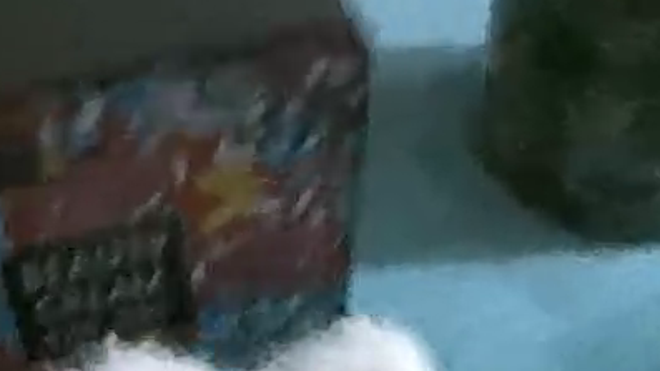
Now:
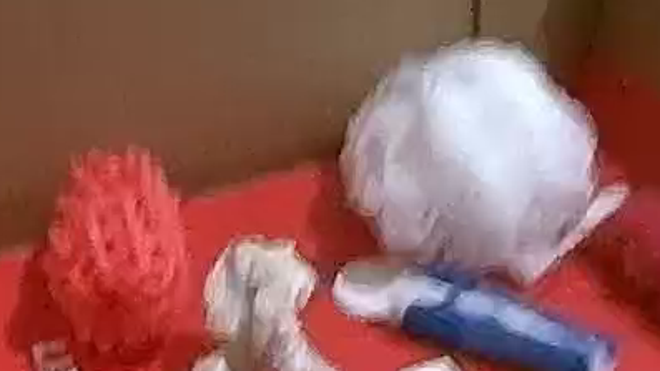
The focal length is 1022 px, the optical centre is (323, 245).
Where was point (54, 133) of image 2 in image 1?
out of view
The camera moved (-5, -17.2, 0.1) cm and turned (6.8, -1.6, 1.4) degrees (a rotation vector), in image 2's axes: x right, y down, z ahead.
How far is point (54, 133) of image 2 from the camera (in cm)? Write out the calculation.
In image 1: out of view, so can't triangulate
Depth ~ 36.5 cm
